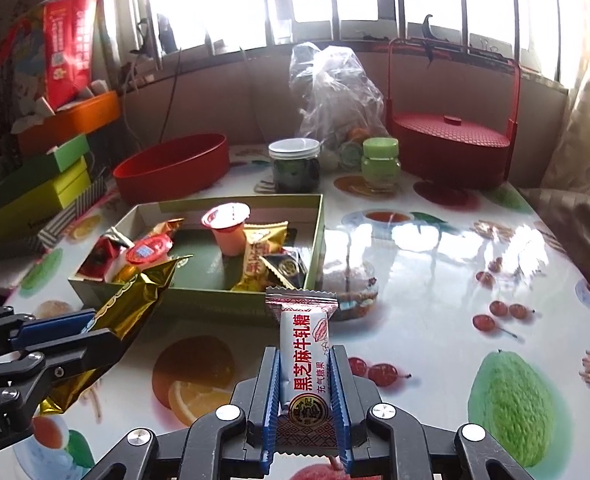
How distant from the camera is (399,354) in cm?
18.2

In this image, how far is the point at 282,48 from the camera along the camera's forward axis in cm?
53.7

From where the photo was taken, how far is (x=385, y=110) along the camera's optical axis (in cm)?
44.3

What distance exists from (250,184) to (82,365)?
1.204 feet

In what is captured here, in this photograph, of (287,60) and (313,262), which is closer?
(313,262)

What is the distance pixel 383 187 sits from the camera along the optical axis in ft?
1.28

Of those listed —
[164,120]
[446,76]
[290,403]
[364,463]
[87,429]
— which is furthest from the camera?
[164,120]

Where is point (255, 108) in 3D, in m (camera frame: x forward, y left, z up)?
(0.607, 0.086, 0.295)

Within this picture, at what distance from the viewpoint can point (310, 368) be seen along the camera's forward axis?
103 millimetres

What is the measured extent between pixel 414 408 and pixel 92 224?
50.2 centimetres

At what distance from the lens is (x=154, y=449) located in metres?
0.06

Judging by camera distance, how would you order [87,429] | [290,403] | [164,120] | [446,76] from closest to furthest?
[290,403] < [87,429] < [446,76] < [164,120]

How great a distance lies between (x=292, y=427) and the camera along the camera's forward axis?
3.56 inches

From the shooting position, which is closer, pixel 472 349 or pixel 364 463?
pixel 364 463

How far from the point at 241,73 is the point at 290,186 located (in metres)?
0.36

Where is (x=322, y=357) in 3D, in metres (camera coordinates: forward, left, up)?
(0.107, -0.010, -0.045)

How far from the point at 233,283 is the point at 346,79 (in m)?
0.37

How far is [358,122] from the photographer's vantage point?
440 mm

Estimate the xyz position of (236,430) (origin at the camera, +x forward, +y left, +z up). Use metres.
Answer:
(0.068, 0.017, -0.052)

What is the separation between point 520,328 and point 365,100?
0.39 m

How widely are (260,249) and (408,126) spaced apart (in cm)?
32.8

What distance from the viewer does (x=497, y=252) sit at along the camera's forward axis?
259mm

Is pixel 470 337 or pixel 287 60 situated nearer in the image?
pixel 470 337
